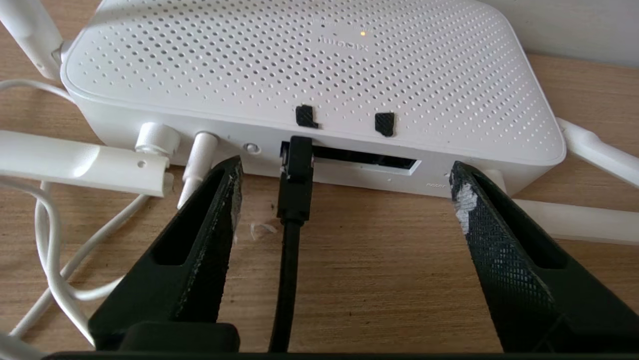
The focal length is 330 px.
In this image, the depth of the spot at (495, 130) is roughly 0.13 metres.
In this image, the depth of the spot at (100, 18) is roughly 0.12 metres.
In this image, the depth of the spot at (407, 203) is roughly 0.15 metres.
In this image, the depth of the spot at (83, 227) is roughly 0.12 metres.
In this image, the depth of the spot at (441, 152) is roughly 0.12 metres.
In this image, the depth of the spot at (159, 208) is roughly 0.12 metres.
